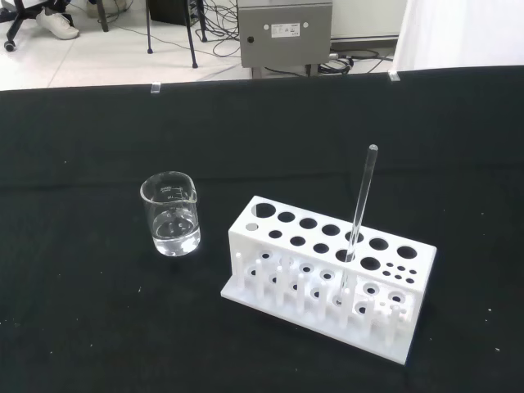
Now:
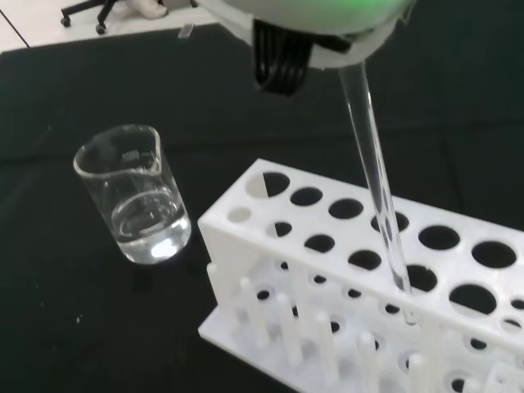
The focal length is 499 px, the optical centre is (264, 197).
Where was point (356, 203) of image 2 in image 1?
[313, 220]
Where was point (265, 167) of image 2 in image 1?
[260, 200]
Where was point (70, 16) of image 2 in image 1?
out of view
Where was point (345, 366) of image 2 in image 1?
[306, 305]
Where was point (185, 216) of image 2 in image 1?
[199, 227]
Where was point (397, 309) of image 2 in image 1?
[330, 276]
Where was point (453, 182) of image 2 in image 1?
[354, 208]
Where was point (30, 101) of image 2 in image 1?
[40, 140]
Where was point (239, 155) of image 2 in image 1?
[221, 188]
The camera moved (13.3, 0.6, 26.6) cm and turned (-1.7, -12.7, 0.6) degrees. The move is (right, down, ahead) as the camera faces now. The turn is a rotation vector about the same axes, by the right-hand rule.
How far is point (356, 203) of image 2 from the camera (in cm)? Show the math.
In image 1: (313, 220)
Lens distortion: small
Without the rotation = (313, 220) rotated by (1.7, 12.7, -0.6) degrees = (429, 205)
Disparity in x = 429 - 356 = 73 px
Pixels from centre = 429 - 264 = 165 px
Depth = (focal length × move right - pixels from centre × move ahead) / disparity = (499 × 13.3 - 165 × 26.6) / 73 = (6636.7 - 4389) / 73 = 2247.7 / 73 = 30.8 cm
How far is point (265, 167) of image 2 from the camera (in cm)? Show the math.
In image 1: (260, 200)
Lens distortion: small
Without the rotation = (260, 200) rotated by (1.7, 12.7, -0.6) degrees = (372, 184)
Disparity in x = 372 - 265 = 107 px
Pixels from centre = 372 - 264 = 108 px
Depth = (focal length × move right - pixels from centre × move ahead) / disparity = (499 × 13.3 - 108 × 26.6) / 107 = (6636.7 - 2872.8) / 107 = 3763.9 / 107 = 35.2 cm
